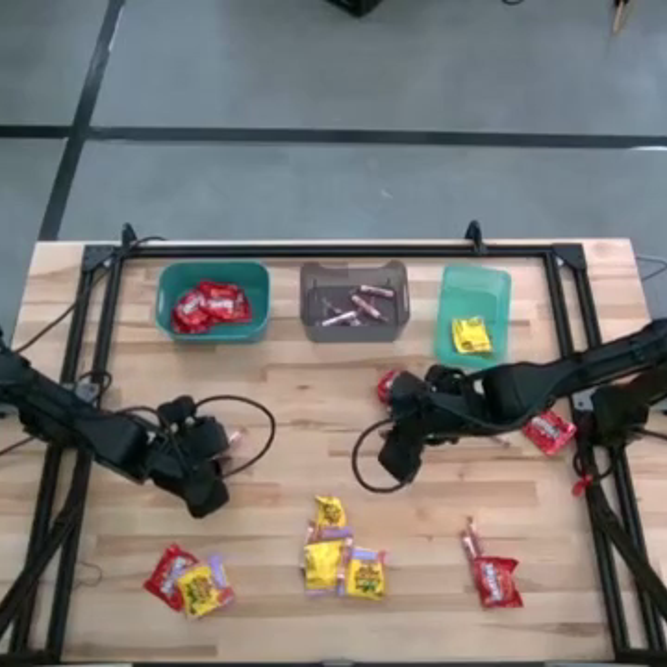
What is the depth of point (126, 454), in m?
0.803
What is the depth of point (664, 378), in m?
0.778
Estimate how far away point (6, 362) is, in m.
0.689
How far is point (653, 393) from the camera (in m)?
0.804
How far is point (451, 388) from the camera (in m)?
0.896
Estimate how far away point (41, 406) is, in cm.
71.7
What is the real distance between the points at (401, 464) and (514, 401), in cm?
18.5
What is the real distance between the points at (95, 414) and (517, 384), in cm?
53.8
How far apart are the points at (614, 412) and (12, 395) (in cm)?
82.7
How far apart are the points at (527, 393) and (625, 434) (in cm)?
30.2
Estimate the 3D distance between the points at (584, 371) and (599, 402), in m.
0.258
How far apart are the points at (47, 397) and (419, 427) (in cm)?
45.8
